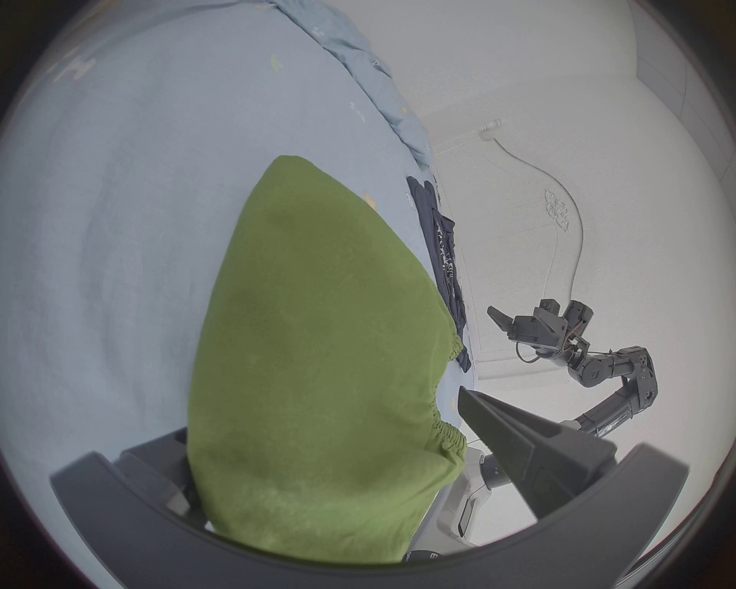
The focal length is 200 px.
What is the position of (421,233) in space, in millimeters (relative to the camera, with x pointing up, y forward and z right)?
(148, 459, 130)

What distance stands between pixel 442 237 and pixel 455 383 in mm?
430

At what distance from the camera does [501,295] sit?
2.508 ft

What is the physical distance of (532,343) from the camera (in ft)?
0.875

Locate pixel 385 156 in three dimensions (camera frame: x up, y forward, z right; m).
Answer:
(0.295, 0.371, 0.037)

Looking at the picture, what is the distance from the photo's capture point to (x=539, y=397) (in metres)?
0.590

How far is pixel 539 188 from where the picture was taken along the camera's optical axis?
2.294 feet

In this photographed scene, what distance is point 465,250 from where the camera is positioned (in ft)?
2.909

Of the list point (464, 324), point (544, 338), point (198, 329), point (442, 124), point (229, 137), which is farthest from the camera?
point (442, 124)

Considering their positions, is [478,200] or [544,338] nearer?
[544,338]

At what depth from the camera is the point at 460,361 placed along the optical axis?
508mm

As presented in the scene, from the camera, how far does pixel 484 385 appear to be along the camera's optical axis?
73.1 centimetres

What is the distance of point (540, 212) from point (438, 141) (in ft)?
2.603

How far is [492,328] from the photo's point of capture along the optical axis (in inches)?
30.19

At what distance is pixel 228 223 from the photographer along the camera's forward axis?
0.094 meters

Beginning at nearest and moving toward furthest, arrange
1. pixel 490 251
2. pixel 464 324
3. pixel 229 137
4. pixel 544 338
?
1. pixel 229 137
2. pixel 544 338
3. pixel 464 324
4. pixel 490 251

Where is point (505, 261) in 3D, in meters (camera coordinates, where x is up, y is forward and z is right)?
(0.149, 0.772, 0.613)

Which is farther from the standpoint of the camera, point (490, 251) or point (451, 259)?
point (490, 251)

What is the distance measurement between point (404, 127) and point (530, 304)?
0.837 m

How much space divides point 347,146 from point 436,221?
446mm

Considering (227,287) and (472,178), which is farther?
(472,178)

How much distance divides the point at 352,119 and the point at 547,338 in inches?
19.07

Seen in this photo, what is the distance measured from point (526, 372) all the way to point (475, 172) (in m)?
1.023
